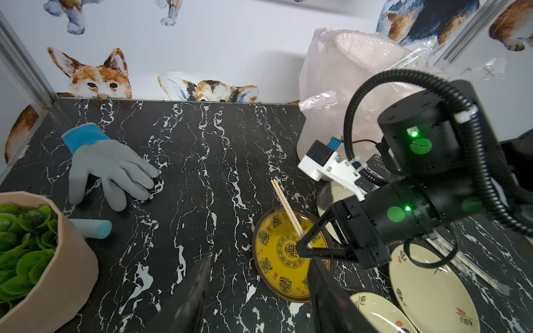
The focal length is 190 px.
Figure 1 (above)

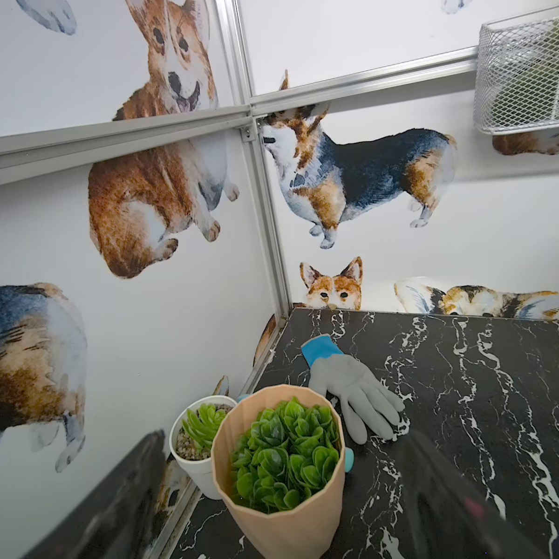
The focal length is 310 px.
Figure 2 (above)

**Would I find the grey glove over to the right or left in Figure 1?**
left

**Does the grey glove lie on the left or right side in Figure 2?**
right

